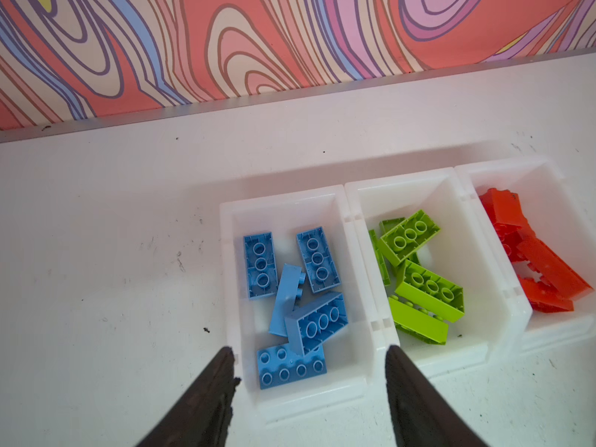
If the lime green brick @ (423,326) were turned to face away from the blue brick @ (314,249), which way would it face in the image, right or left? Answer in JSON. -> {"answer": "right"}
When swapping the blue brick @ (314,249) and the lime green brick @ (423,326), which object travels toward the left of the frame: the blue brick @ (314,249) or the lime green brick @ (423,326)? Answer in JSON. -> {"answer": "the lime green brick"}
